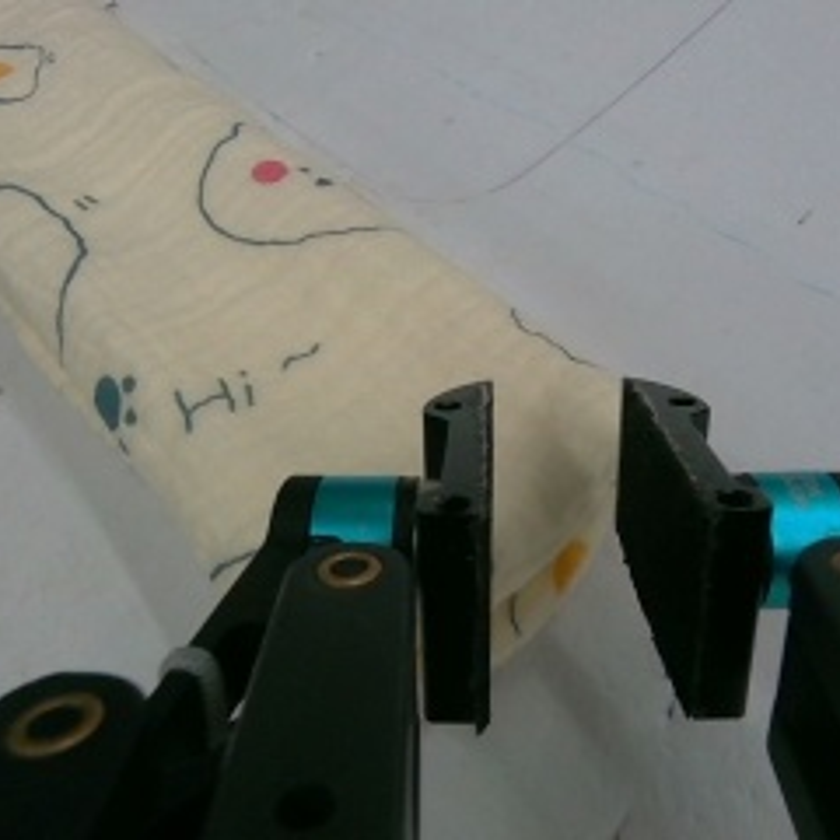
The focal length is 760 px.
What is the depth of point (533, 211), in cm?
16.7
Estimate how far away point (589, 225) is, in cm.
16.2
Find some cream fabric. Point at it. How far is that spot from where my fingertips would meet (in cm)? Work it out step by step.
Where the fingertips would meet: pixel (538, 463), depth ≈ 11.2 cm
Cream fabric: pixel (250, 327), depth ≈ 13.8 cm
Ahead = object depth − fingertip depth = 13.8 − 11.2 = 2.6 cm
Right of the fingertips ≈ -5.0 cm
Down from the fingertips ≈ -2.3 cm
Straight-line distance = √(ahead² + right² + down²) = √(2.6² + (-5.0)² + (-2.3)²) = 6.1 cm
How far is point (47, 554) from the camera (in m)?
0.151
